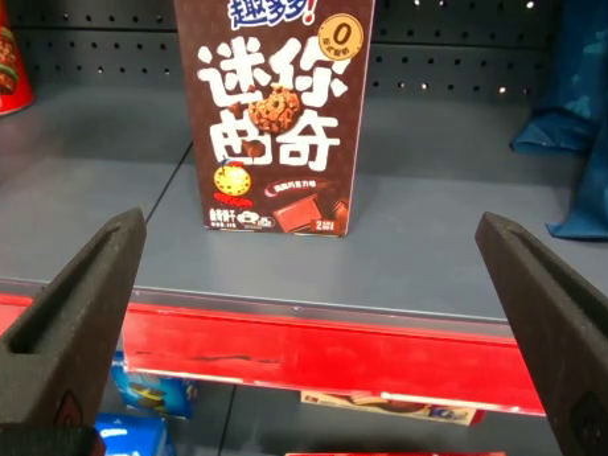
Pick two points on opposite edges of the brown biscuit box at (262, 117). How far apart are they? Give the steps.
Physical span ≈ 9.5 cm
Edges: (190, 117), (360, 117)
Apparent span = 360 − 190 = 170 px
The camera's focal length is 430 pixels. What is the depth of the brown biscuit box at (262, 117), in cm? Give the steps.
Depth = focal length × physical span ÷ apparent span = 430 × 9.5 ÷ 170 = 24.0 cm
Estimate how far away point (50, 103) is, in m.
0.444
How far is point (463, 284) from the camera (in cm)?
24.6
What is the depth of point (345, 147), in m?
0.240
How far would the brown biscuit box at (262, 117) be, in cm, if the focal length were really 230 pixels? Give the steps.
Depth = focal length × physical span ÷ apparent span = 230 × 9.5 ÷ 170 = 12.9 cm
